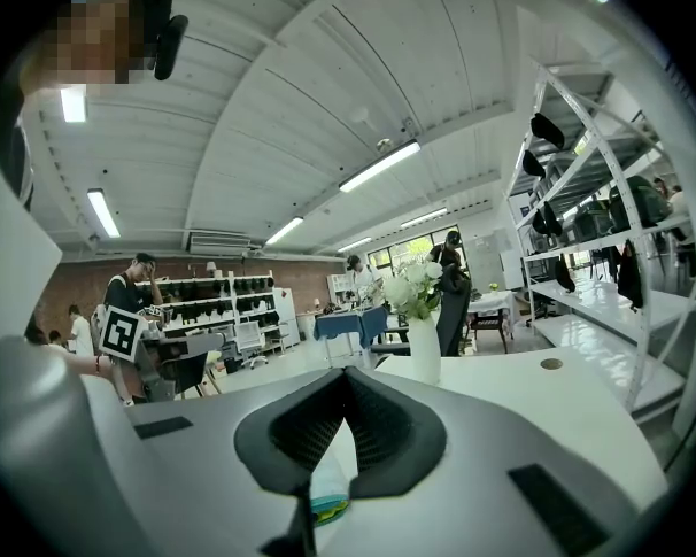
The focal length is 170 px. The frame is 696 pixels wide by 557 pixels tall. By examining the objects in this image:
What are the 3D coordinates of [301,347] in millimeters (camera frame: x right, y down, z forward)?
(-1110, 1647, 3901)

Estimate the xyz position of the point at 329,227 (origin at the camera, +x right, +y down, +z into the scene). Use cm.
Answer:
(-48.9, -131.5, 441.0)

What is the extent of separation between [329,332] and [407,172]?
2894mm

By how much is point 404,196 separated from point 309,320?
3.984 metres

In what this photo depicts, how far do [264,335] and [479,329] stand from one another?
3.981 metres

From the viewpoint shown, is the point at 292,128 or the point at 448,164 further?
the point at 448,164

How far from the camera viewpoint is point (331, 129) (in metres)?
1.659

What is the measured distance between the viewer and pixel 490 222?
3835 millimetres

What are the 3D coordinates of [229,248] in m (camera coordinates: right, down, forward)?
(-2.682, -0.692, 3.455)

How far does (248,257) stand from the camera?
4044 millimetres

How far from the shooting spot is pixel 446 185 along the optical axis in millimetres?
3184

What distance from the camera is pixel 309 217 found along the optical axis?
3661 millimetres

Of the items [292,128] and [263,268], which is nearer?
[292,128]

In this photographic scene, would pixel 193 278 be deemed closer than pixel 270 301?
Yes

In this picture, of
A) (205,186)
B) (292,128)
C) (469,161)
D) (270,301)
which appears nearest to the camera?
(292,128)

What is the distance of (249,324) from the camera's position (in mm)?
2992

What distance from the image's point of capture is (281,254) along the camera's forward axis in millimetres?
4602

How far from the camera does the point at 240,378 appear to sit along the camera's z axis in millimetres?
2334

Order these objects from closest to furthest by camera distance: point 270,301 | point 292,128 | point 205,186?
point 292,128, point 205,186, point 270,301

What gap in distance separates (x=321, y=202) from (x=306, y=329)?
3.323 metres

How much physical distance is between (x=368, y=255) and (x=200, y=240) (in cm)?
410.9

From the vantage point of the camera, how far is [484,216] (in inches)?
155.08

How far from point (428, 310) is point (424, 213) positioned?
4443 mm
